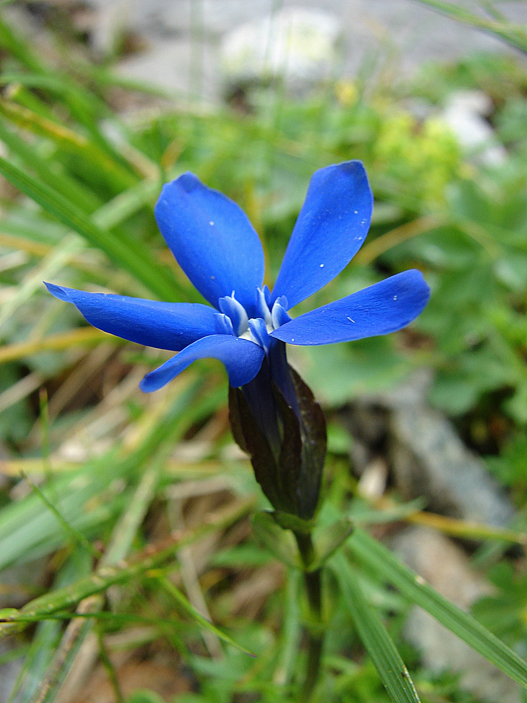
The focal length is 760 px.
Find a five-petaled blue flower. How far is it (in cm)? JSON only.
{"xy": [242, 288], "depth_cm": 5.0}
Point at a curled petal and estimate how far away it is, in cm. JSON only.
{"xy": [142, 317], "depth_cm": 4.4}
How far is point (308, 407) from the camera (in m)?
0.053
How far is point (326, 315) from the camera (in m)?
0.044
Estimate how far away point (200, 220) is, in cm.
5.0
